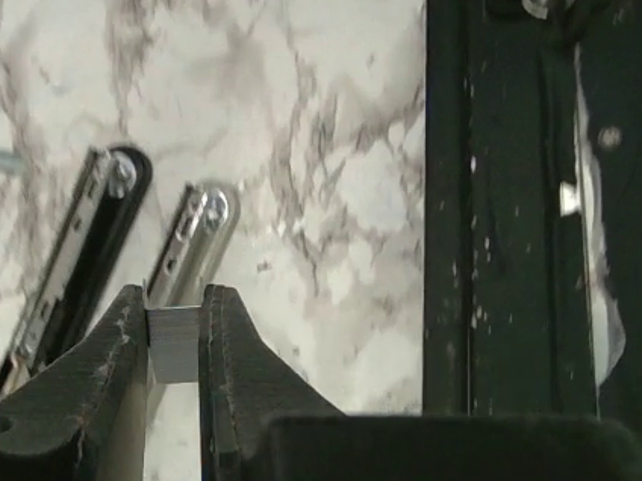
Prompt: Tell me the distance from the viewpoint to point (339,47). I need it in centimeters. Number only.
Response: 42.9

Prompt: How far from the camera would you say point (370,344) is, in centimeters? Number only.
Response: 38.3

Prompt: What depth would a depth sensor at the camera report for point (426,242), in centimeters? Number only.
Response: 39.5

Prompt: Estimate how far from the lens point (214,391) is. I need it in centimeters. Number only.
Response: 8.8

Prompt: how far away is point (188,46) from the camera in this shot
I need it in centimeters. Number only.
Response: 43.8

Prompt: Estimate the camera's range to point (350,348). I need it in centimeters. Number only.
Response: 38.3

Prompt: What's the z-distance of point (111,477) from the camera, in centimeters? Number only.
Response: 7.1

